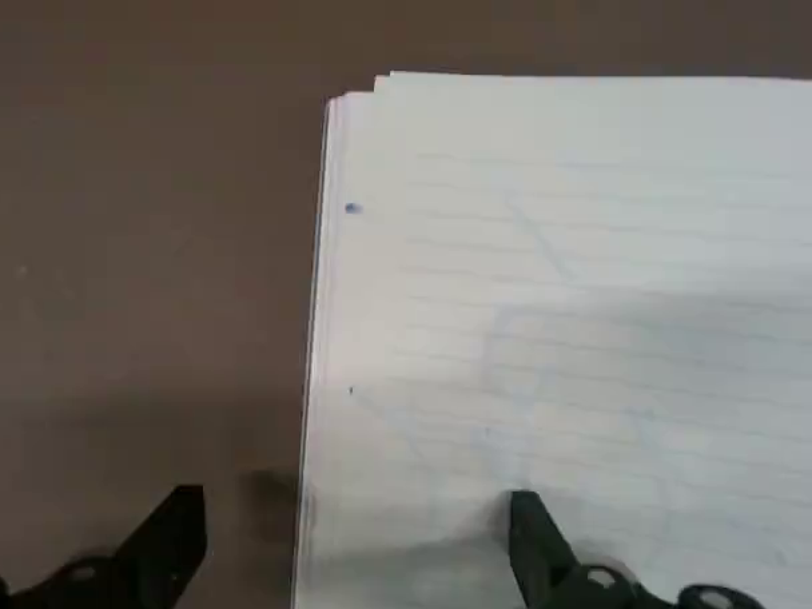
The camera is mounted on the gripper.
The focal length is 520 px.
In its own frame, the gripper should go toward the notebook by 57 millimeters right and 63 millimeters up.
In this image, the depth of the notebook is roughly 142 millimeters.
